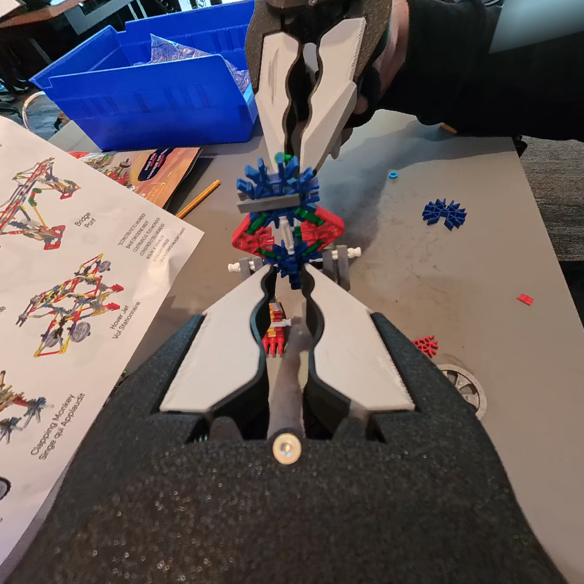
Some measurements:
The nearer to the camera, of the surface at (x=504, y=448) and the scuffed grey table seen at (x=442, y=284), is the surface at (x=504, y=448).
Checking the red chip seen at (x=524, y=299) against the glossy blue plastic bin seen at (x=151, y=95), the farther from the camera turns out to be the glossy blue plastic bin.
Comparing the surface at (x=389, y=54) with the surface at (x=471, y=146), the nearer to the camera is the surface at (x=389, y=54).
